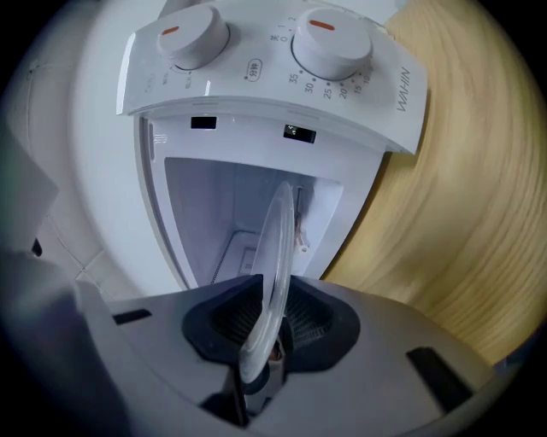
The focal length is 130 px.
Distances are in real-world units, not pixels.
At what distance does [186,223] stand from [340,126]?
205 millimetres

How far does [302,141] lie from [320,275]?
6.99 inches

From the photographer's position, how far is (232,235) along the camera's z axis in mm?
427

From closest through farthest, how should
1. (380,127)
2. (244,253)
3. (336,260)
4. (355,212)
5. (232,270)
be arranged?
(380,127) < (355,212) < (336,260) < (232,270) < (244,253)

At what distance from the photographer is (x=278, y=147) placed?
9.4 cm

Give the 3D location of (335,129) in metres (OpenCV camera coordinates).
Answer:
(0.047, -0.064, 0.081)

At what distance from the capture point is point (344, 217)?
125 mm

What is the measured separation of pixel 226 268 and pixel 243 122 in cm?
35.3

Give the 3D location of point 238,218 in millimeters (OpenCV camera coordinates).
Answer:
(-118, 12, 446)

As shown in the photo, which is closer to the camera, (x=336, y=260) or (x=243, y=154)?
(x=243, y=154)

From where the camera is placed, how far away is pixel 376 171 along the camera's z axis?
9.9 centimetres

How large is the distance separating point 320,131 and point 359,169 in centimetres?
5.0

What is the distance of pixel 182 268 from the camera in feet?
0.609

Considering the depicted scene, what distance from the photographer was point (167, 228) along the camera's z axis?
5.57 inches

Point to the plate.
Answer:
(276, 248)

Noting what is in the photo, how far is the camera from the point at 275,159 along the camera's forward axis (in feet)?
0.326

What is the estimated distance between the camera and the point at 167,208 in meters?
0.126

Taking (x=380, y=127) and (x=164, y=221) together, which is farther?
(x=164, y=221)
